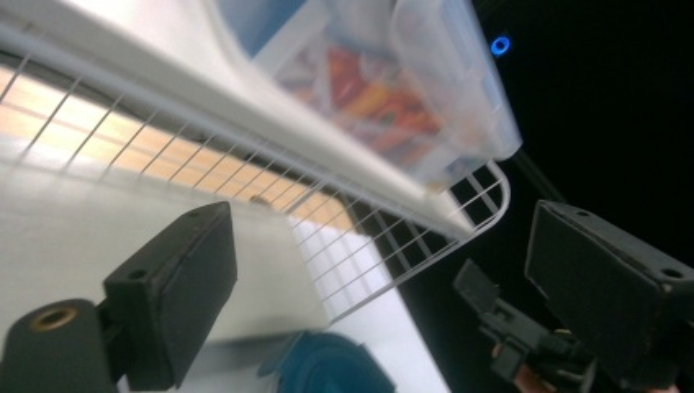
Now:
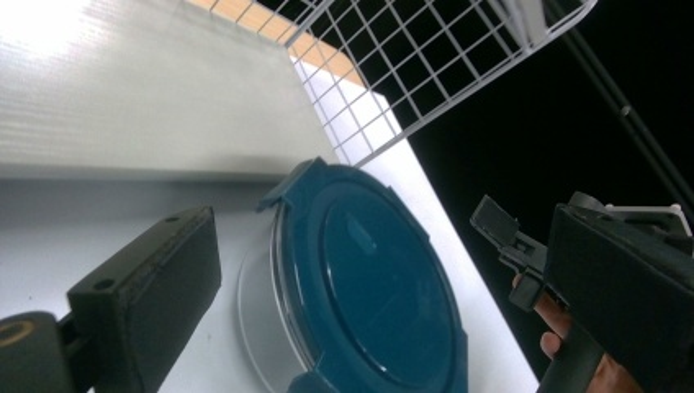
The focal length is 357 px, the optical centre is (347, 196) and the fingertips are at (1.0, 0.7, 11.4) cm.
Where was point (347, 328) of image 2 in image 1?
out of view
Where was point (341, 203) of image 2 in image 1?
[322, 366]
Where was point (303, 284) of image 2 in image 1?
out of view
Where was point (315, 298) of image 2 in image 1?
out of view
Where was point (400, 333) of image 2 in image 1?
out of view
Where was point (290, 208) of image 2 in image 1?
[282, 379]
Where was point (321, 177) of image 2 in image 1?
[307, 346]
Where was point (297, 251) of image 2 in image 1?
out of view
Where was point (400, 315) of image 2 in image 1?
out of view
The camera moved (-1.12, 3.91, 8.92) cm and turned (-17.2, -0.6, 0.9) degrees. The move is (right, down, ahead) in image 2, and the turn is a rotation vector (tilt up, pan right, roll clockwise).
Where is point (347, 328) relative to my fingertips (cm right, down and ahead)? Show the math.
In image 1: out of view, so can't triangulate
Depth by eye ≈ 14.9 cm
Right of the camera = (x - centre x) × depth / focal length = (347 - 347) × 14.9 / 357 = 0.0 cm
Down from the camera = (y - centre y) × depth / focal length = (328 - 196) × 14.9 / 357 = 5.5 cm
Offset = (right, down, depth) - fingertips = (0.0, 5.5, 14.9) - (1.0, 0.7, 11.4) = (-1.0, 4.8, 3.5) cm
Between the fingers? no
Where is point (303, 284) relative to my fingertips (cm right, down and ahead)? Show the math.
In image 1: out of view, so can't triangulate
Depth by eye ≈ 14.2 cm
Right of the camera = (x - centre x) × depth / focal length = (303 - 347) × 14.2 / 357 = -1.8 cm
Down from the camera = (y - centre y) × depth / focal length = (284 - 196) × 14.2 / 357 = 3.5 cm
Offset = (right, down, depth) - fingertips = (-1.8, 3.5, 14.2) - (1.0, 0.7, 11.4) = (-2.8, 2.8, 2.8) cm
Between the fingers? no
